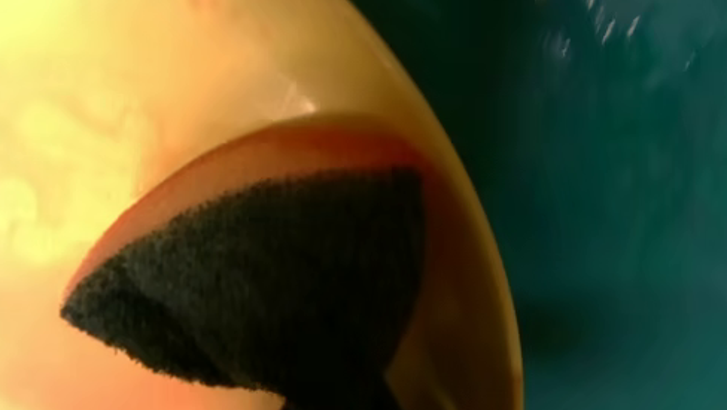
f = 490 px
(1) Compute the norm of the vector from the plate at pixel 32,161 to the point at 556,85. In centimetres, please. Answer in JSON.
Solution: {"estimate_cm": 9.8}
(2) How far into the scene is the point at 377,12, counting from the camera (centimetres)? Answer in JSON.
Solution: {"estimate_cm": 7.9}
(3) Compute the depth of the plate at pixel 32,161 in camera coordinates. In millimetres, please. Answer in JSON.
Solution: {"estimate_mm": 93}
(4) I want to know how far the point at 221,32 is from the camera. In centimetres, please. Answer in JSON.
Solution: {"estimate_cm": 8.2}
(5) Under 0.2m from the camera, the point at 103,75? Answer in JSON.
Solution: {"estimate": true}
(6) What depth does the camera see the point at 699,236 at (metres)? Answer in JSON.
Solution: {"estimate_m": 0.084}
